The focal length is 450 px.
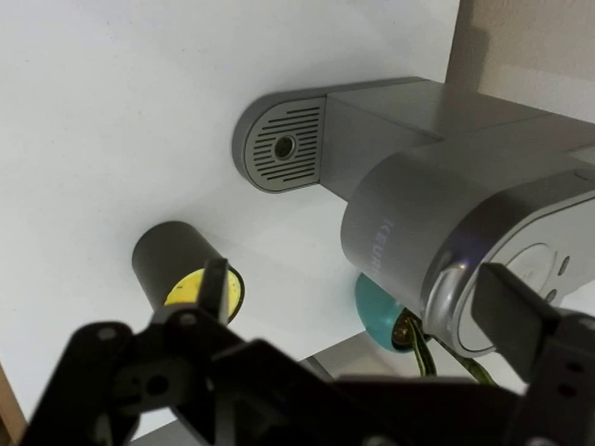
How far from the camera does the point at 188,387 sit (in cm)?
11.5

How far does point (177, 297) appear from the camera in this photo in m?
0.413

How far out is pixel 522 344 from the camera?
0.444 feet

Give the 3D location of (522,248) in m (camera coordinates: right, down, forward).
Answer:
(0.138, 0.016, 0.290)

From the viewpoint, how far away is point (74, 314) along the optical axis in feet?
1.575

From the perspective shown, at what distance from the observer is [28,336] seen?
461mm

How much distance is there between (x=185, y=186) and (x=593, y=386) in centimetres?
44.0

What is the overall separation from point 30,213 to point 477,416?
0.427 m

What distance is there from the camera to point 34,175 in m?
0.395

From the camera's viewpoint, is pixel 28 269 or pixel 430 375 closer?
pixel 28 269

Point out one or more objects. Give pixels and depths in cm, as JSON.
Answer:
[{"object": "lid", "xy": [587, 223], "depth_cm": 32.4}]

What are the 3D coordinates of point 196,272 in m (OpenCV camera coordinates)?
(-0.095, 0.047, 0.419)

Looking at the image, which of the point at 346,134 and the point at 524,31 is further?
the point at 524,31

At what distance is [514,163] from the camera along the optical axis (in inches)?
13.05

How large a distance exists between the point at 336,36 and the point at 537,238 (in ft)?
1.066

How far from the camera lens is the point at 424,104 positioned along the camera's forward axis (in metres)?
0.467

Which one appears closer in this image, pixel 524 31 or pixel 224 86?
pixel 224 86

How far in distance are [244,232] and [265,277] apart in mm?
91
